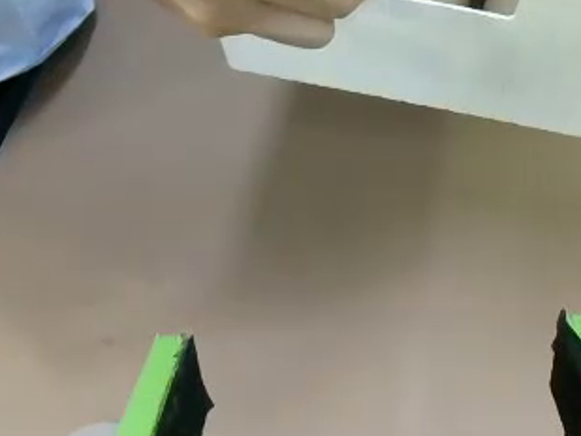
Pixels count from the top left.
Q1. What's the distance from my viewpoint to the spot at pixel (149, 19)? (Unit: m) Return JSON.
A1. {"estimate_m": 0.642}

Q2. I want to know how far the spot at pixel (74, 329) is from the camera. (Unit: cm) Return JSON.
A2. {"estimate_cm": 50.8}

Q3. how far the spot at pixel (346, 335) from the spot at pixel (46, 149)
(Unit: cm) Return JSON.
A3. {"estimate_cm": 31.6}

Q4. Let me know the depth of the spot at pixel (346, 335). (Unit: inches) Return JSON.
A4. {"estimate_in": 18.9}

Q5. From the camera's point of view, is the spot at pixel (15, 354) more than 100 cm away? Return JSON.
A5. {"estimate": false}

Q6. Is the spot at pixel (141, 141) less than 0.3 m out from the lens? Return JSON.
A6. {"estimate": false}

